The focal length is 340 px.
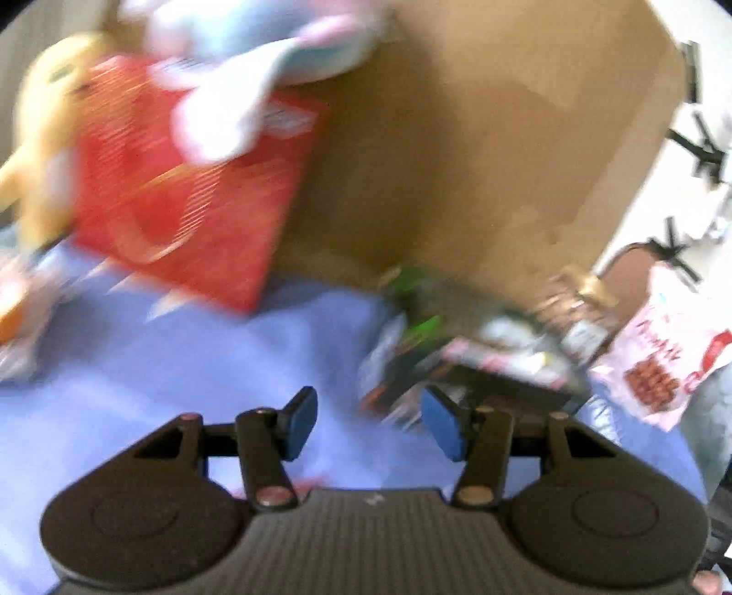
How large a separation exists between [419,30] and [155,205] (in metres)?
0.296

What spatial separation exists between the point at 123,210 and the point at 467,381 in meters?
0.311

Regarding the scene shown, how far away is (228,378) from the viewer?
228 mm

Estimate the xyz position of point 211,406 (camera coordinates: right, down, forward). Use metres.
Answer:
(-0.110, 0.062, 0.205)

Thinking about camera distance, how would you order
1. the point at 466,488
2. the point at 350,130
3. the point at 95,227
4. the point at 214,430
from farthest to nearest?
1. the point at 350,130
2. the point at 95,227
3. the point at 214,430
4. the point at 466,488

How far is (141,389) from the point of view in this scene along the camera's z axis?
0.186 m

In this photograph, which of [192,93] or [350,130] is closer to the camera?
[192,93]

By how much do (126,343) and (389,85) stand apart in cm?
33.3

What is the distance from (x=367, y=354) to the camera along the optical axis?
30.1 centimetres

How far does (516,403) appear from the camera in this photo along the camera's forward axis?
0.836 ft

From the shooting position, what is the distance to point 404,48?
26.3 cm

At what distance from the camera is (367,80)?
11.18 inches

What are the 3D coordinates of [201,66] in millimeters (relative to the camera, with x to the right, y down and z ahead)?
(-120, -170, 164)

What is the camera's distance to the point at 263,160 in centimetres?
21.6

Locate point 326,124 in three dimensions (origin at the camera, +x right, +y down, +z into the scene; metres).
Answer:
(-0.050, -0.195, 0.310)

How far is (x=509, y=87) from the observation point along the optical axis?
0.282 meters

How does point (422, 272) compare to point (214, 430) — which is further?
point (422, 272)

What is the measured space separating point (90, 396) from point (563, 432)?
0.252 metres

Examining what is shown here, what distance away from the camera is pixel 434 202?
0.372 metres

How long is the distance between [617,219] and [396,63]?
359 millimetres

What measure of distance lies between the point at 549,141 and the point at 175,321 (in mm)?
421

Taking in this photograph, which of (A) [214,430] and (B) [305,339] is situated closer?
(A) [214,430]

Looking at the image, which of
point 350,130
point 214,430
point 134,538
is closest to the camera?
point 134,538
